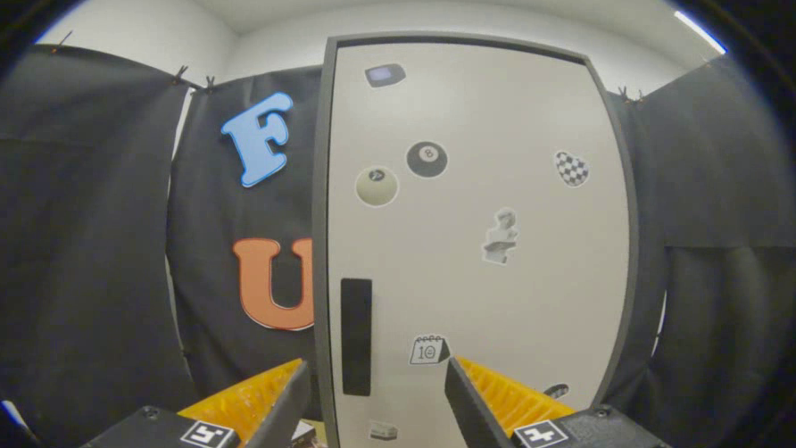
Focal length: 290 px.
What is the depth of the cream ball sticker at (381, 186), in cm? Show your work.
Real size ≈ 4.6 cm
Edge pixels: (354, 186), (399, 186)
Size in pixels = 399 - 354 = 45 px
Distance from the camera = focal length * real size / size in pixels = 290 * 4.6 / 45 = 29.6 cm
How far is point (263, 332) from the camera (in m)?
0.889
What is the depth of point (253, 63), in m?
1.096
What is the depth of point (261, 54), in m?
1.092
